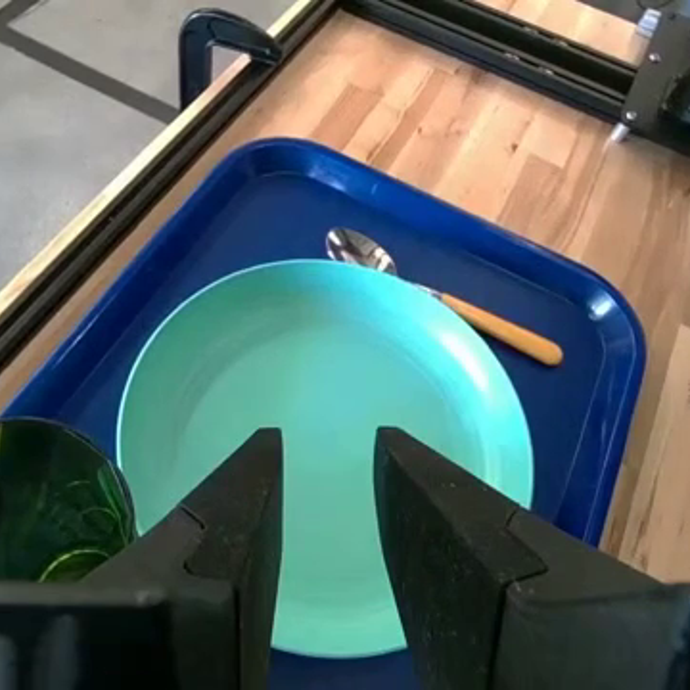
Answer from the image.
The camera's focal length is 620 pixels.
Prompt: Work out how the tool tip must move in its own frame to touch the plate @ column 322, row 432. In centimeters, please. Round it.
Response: Shift 2 cm right, 13 cm down and 27 cm forward.

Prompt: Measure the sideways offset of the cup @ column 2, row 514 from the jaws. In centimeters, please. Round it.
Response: For the cup @ column 2, row 514: 13 cm left.

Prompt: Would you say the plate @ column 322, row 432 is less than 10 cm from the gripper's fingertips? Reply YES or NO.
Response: NO.

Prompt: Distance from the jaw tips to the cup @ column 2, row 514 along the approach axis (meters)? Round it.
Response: I'd say 0.14 m.

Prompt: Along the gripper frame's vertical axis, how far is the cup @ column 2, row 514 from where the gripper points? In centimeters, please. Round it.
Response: In gripper coordinates, the vertical correction needed to align with the cup @ column 2, row 514 is 11 cm down.

